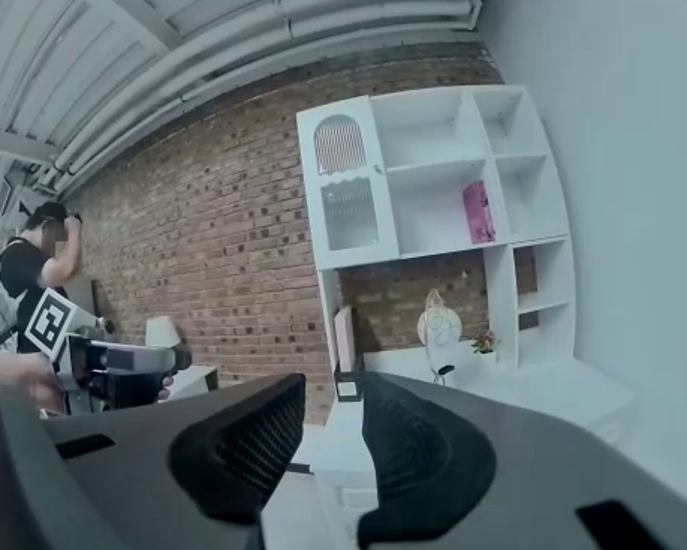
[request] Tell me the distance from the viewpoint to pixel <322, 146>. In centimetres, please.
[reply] Looks like 79.0 centimetres.
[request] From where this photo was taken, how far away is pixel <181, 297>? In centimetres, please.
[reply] 129.1 centimetres from the camera.
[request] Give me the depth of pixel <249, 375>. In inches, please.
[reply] Approximately 49.2 inches.
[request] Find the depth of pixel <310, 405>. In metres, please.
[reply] Roughly 1.207 metres from the viewpoint.
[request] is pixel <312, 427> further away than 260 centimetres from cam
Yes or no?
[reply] No
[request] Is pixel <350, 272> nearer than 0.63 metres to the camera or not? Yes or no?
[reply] No
